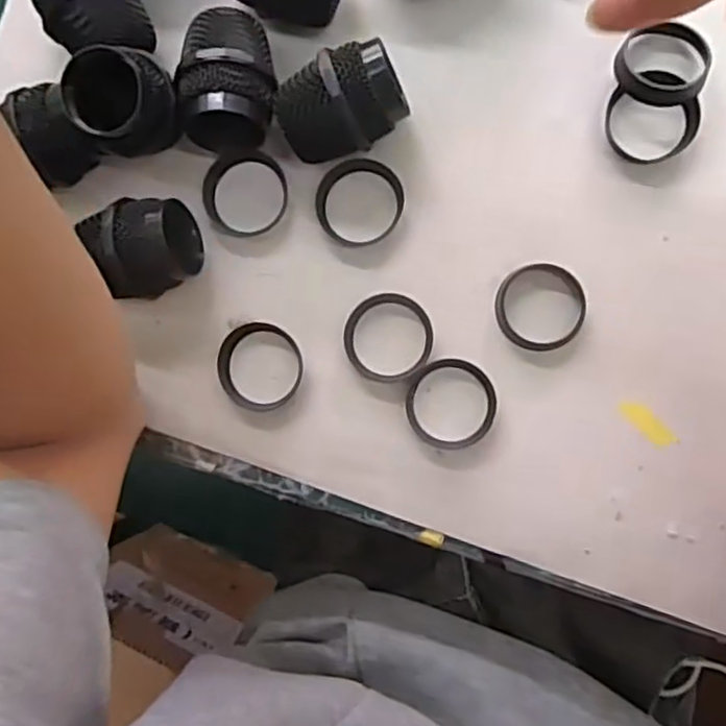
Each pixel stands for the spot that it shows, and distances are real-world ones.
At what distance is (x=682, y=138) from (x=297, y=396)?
9.09 inches

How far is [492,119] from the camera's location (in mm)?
365

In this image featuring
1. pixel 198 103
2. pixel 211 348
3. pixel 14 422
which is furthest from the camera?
pixel 211 348

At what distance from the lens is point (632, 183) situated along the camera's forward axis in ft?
1.17

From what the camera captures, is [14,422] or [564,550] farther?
[564,550]

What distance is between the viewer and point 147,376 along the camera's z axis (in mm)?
365

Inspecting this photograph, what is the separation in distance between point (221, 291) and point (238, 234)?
31 millimetres

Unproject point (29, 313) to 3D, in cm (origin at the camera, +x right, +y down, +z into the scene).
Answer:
(-11.4, -1.7, 24.4)

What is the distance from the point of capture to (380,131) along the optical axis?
0.35 meters

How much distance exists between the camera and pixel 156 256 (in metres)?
0.33

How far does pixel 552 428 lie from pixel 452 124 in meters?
0.16

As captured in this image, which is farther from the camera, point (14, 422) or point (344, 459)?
point (344, 459)

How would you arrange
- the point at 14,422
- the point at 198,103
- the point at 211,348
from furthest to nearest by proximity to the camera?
1. the point at 211,348
2. the point at 198,103
3. the point at 14,422

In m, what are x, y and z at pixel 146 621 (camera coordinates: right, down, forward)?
(-0.243, 0.290, 0.798)

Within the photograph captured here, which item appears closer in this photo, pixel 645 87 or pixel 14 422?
pixel 14 422

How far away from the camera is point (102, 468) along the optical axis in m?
0.31

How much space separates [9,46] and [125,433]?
0.753 ft

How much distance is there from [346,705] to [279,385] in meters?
0.16

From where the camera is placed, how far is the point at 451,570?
1.563 feet

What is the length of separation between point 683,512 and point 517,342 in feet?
0.38

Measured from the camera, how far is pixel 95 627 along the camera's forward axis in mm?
281

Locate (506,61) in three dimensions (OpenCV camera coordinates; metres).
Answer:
(0.074, -0.156, 0.367)

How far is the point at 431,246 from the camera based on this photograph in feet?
1.19
